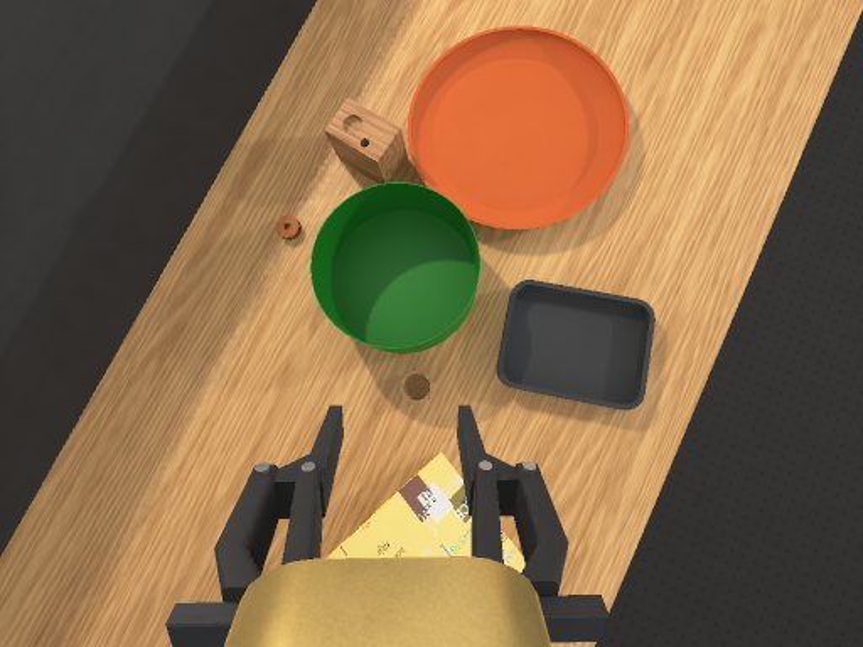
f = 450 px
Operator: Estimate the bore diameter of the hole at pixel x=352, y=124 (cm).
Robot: 2 cm.
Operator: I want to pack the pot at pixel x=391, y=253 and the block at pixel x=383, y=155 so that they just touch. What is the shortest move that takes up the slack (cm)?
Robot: 3 cm.
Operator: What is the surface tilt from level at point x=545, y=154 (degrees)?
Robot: 0 deg.
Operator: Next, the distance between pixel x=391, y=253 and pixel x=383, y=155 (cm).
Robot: 10 cm.
